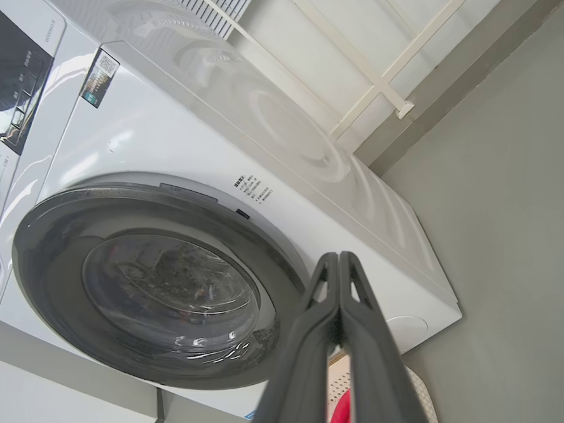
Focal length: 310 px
The machine near (189,148) further away than the spot at (521,29)? Write 1 for yes and 0 for no.
Answer: 0
Where along the depth axis is the spot at (76,338), counting from the camera?
Answer: 59.1 cm
Find the real distance, not the image one, between the machine near (189,148) and the spot at (10,315).
Answer: 51.2 cm
Find which of the spot at (494,361) and the spot at (261,35) lies farther from the camera.
Answer: The spot at (261,35)
